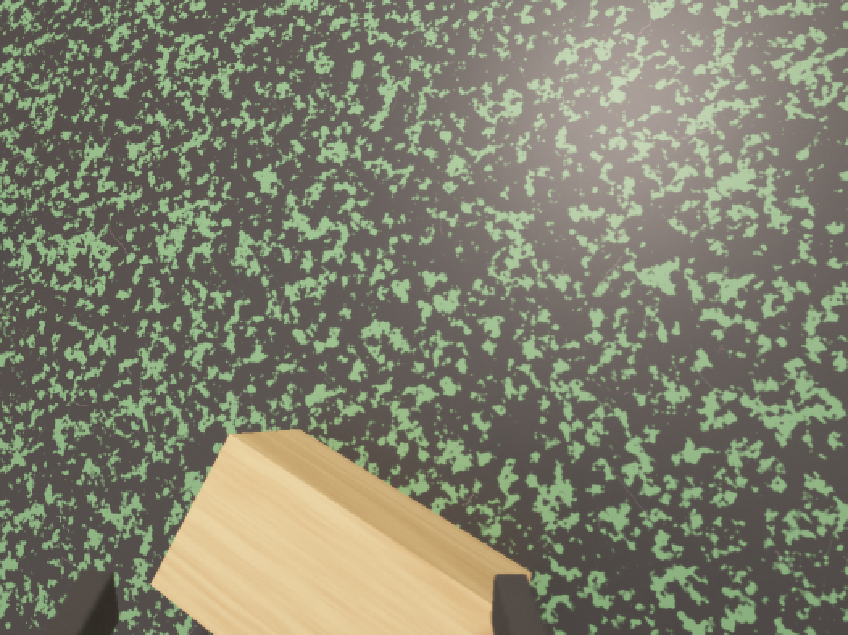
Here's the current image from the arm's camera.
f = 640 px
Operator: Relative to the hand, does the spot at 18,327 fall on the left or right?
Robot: I'd say left.
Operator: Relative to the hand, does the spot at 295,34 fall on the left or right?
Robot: I'd say left.
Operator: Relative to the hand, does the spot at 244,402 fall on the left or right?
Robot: I'd say left.
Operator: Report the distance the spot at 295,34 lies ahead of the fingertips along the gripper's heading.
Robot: 15.5 cm forward.
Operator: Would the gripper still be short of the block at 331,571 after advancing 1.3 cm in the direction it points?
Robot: Yes.
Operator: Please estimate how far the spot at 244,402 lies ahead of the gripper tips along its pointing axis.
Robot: Approx. 10.0 cm.
